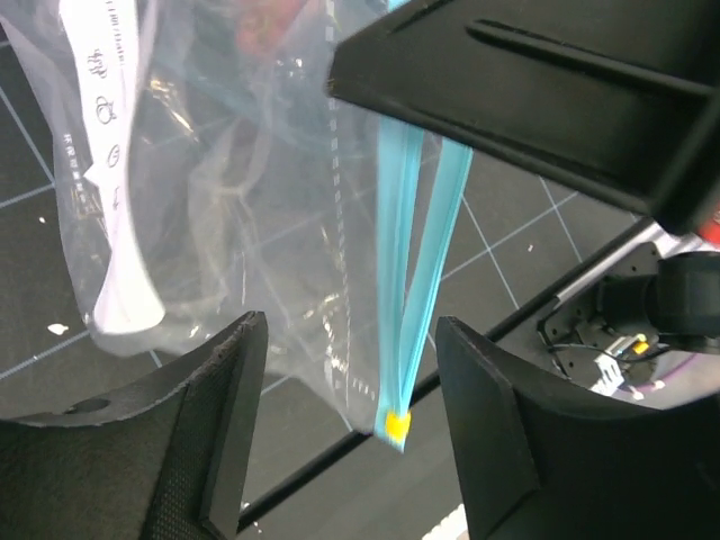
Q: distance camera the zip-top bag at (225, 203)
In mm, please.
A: Roughly 364 mm.
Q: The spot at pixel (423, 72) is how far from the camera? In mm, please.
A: Around 99 mm.
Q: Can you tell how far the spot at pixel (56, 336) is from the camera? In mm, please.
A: I'd estimate 317 mm.
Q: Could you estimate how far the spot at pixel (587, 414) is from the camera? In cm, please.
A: 6.2 cm or so.
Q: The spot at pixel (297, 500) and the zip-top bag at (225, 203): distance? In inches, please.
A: I get 9.9 in.
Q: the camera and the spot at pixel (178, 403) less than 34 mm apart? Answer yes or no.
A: no
